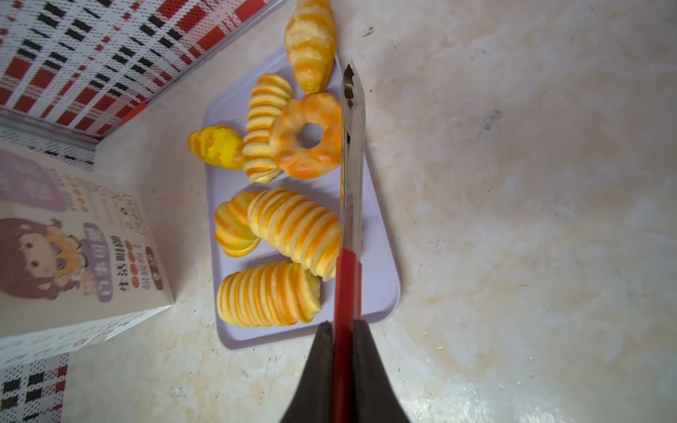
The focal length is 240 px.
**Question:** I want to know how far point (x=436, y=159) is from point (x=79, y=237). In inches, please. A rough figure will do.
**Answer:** Around 17 inches

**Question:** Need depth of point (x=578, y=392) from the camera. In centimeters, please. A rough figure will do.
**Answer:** Around 17 centimeters

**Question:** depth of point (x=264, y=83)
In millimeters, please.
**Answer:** Around 321 millimeters

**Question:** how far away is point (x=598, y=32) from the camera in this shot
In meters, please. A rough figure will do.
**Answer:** Around 0.20 meters

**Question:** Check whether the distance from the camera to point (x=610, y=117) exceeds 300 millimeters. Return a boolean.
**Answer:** False

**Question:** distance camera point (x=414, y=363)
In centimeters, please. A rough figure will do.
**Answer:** Around 22 centimeters

